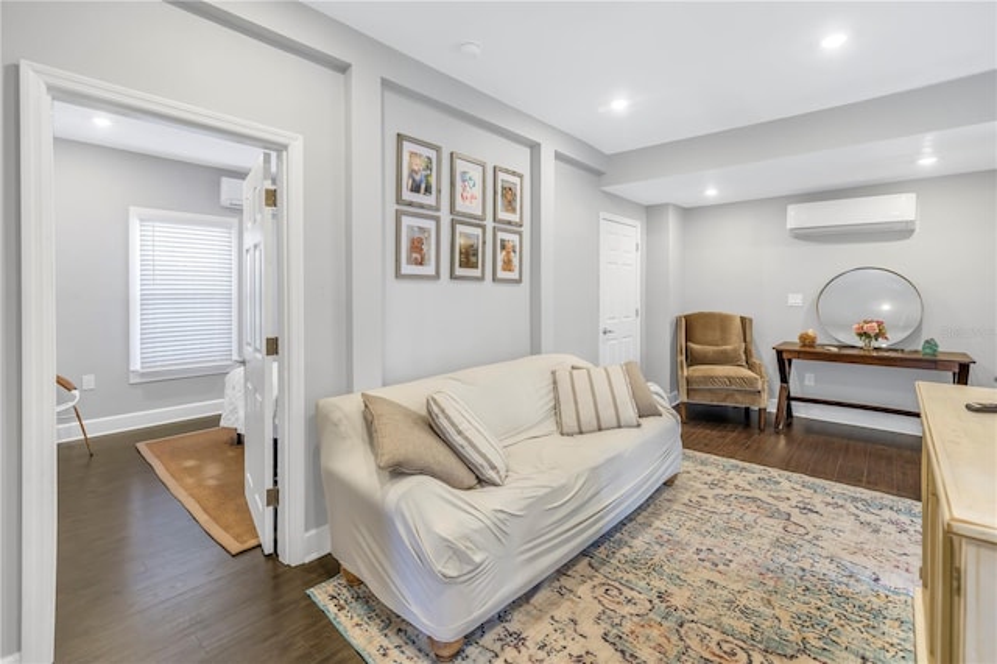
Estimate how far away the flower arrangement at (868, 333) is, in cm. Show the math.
Endpoints: (854, 333), (888, 333)
Real span: about 30.3 cm
Span in the image = 888 - 854 = 34 px
Focal length: about 480 px
Depth = focal length * real span / span in the image = 480 * 30.3 / 34 = 427.8 cm
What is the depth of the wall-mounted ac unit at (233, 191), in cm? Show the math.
Endpoints: (231, 177), (231, 209)
Real span: about 31.9 cm
Span in the image = 209 - 177 = 32 px
Depth = focal length * real span / span in the image = 480 * 31.9 / 32 = 478.5 cm
